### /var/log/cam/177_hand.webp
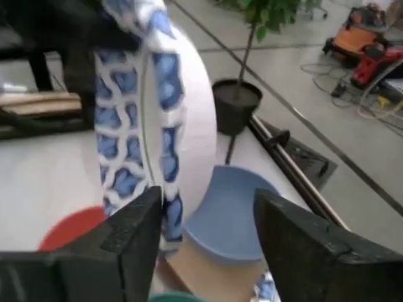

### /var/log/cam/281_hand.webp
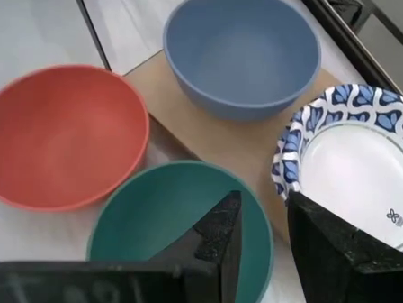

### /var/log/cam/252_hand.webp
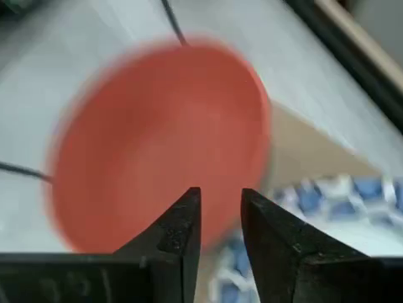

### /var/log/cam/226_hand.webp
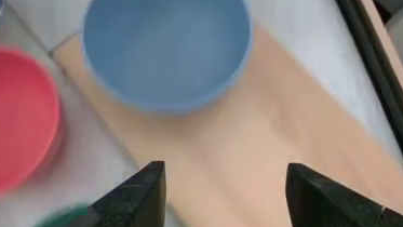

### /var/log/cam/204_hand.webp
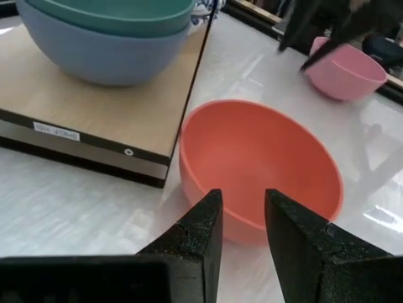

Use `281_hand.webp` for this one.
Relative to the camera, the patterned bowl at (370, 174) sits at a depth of 288 millimetres.
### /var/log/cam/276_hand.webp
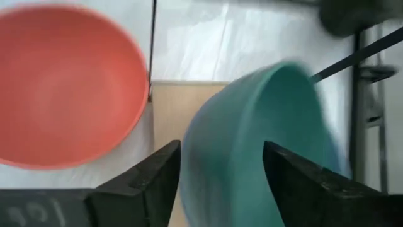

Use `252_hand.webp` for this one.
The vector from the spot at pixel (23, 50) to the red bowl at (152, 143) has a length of 330 millimetres.
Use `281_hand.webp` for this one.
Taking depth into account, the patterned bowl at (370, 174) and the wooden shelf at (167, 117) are 226 millimetres apart.
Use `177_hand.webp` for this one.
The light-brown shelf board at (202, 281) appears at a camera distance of 362 millimetres.
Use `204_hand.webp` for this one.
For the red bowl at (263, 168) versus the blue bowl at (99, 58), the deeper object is the red bowl.
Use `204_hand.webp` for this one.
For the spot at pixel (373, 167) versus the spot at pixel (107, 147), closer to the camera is the spot at pixel (107, 147).
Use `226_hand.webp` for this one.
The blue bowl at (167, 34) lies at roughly 361 millimetres from the camera.
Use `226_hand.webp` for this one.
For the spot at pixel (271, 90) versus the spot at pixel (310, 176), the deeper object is the spot at pixel (271, 90).
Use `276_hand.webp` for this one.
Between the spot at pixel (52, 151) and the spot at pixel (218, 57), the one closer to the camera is the spot at pixel (52, 151).
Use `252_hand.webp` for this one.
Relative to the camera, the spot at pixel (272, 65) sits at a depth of 334 millimetres.
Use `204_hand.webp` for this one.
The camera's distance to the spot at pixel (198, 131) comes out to 269 millimetres.
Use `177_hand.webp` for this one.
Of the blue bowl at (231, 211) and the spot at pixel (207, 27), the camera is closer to the blue bowl at (231, 211).
